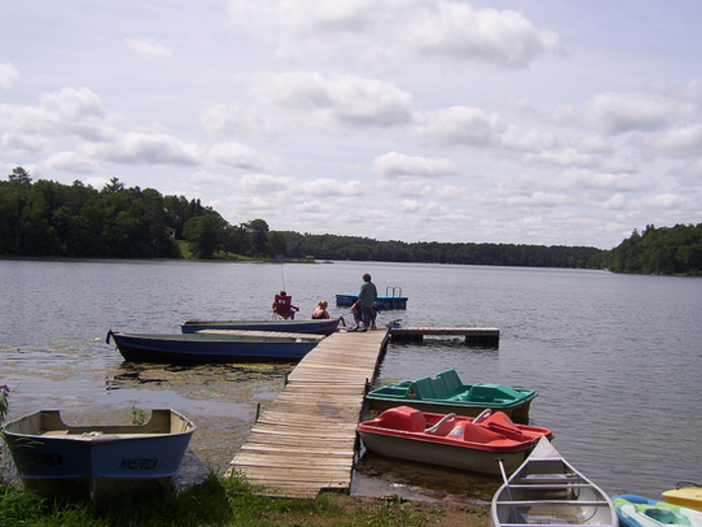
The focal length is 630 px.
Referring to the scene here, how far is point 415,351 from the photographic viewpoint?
24894mm

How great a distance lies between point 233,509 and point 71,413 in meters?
7.28

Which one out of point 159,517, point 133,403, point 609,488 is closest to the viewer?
point 159,517

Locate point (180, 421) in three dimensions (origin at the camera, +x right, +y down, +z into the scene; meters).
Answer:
(-2.35, 2.18, 8.65)

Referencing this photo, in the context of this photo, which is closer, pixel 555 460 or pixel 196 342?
pixel 555 460

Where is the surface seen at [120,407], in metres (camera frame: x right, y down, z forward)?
(-5.01, 3.14, 13.53)

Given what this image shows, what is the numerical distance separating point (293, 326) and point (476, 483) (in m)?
14.1

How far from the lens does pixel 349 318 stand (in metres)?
37.3

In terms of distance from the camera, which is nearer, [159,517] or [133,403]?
[159,517]

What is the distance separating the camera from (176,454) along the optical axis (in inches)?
295

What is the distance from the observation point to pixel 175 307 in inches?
1521

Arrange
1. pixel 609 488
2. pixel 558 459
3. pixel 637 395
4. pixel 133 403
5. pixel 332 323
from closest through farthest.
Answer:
pixel 558 459
pixel 609 488
pixel 133 403
pixel 637 395
pixel 332 323

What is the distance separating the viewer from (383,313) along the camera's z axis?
42.3m

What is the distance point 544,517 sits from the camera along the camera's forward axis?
724 centimetres

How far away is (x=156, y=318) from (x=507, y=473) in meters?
25.4

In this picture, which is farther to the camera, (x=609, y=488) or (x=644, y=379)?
(x=644, y=379)

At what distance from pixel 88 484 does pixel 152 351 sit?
41.8ft

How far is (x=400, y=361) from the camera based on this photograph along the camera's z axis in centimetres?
2228

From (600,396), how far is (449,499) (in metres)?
9.98

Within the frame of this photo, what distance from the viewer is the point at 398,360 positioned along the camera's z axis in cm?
2247

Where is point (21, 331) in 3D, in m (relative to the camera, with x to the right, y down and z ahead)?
(-13.13, 2.73, 24.79)

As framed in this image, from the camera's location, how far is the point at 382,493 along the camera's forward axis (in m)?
9.36

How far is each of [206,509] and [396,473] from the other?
4090 mm
